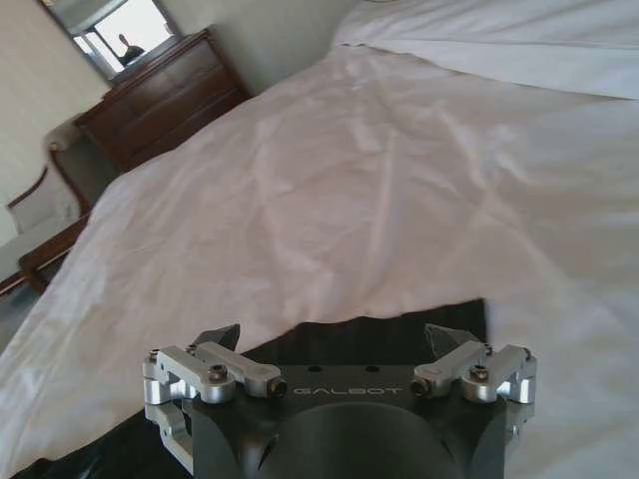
The camera's distance to the spot at pixel (240, 164) comes out to 90 cm.
The camera's distance to the spot at pixel (198, 303) comes out to 56 cm.
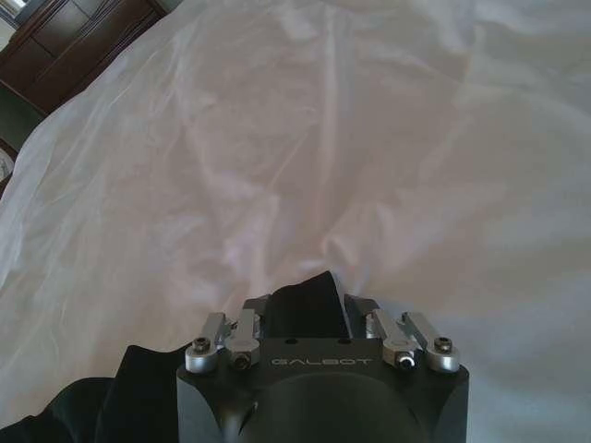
The camera's distance to the spot at pixel (55, 275) comes out to 48 cm.
The camera's distance to the spot at pixel (495, 372) comes out to 16 cm.
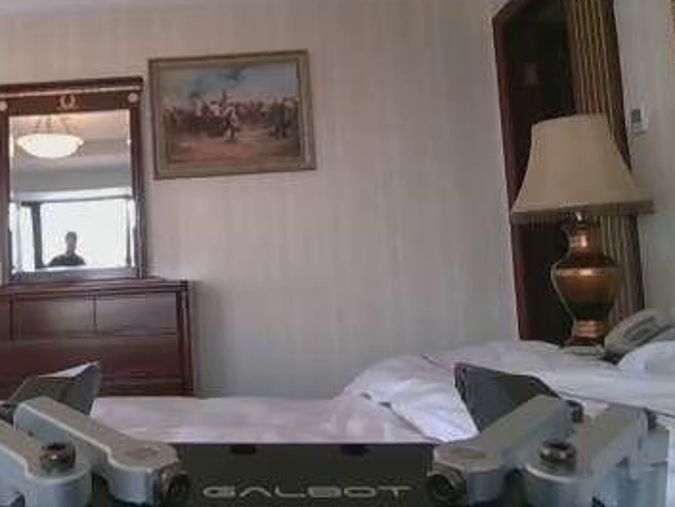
The camera's distance to the spot at pixel (153, 190) comes out to 354 cm.
The camera's distance to the spot at pixel (373, 293) comes out to 366 cm.
